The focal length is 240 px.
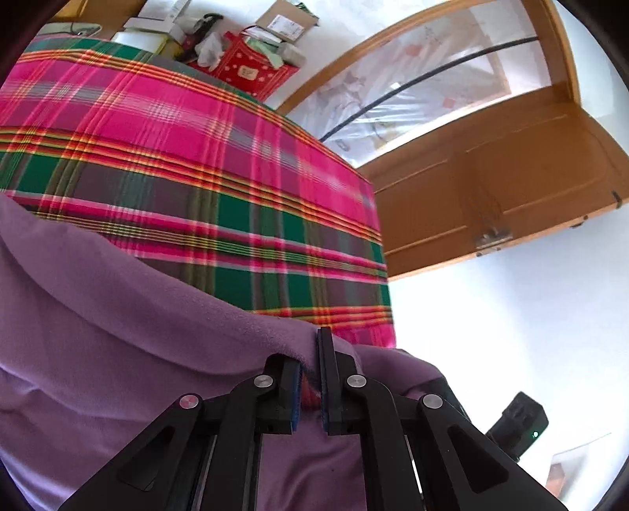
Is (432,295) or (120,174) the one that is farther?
(432,295)

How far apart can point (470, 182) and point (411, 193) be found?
36.8 cm

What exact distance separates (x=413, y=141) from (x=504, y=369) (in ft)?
5.123

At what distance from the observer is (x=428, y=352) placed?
121.3 cm

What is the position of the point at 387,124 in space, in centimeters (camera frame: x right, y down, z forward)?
(51.2, -102.0, 141.1)

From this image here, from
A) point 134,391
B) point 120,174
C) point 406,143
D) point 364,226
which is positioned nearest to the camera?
point 134,391

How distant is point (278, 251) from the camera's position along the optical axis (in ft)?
0.836

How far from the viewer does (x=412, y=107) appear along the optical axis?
1.240 meters

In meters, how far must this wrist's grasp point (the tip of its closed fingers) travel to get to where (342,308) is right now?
0.183

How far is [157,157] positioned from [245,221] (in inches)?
4.39

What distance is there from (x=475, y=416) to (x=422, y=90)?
1.950m

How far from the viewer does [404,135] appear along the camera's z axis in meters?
1.475

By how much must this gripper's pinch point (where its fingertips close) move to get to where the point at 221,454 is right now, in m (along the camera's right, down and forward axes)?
(-0.022, 0.010, -0.087)

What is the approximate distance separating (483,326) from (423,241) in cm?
56.0

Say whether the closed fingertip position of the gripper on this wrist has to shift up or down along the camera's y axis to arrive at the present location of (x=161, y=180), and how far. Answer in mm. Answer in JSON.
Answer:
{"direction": "up", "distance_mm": 114}

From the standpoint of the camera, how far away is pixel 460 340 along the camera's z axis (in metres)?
1.084

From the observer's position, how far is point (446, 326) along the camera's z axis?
1.159 m

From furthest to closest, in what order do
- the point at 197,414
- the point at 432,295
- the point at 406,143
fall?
the point at 406,143
the point at 432,295
the point at 197,414

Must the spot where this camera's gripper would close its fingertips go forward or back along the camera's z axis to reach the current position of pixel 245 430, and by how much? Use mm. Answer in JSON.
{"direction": "back", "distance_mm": 78}

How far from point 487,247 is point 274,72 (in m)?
1.101

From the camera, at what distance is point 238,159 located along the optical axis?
0.242m

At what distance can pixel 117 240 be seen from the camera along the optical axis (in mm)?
137

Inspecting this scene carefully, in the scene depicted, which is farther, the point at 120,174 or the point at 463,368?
the point at 463,368

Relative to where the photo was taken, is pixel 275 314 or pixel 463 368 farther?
pixel 463 368

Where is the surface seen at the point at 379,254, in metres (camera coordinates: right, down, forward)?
(0.121, -0.029, 0.429)

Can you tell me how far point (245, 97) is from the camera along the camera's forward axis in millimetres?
269

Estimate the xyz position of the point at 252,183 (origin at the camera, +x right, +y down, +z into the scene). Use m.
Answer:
(-0.068, -0.097, 0.251)
